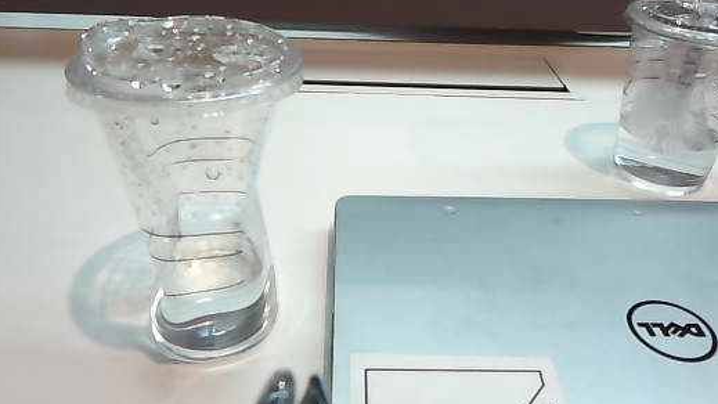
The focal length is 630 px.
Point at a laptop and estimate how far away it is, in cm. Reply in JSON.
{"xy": [655, 303], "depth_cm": 32.4}
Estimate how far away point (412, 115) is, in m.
0.56
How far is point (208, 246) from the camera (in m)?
0.27
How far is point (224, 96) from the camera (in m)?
0.23
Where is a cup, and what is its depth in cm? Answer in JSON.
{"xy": [184, 92], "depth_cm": 22.8}
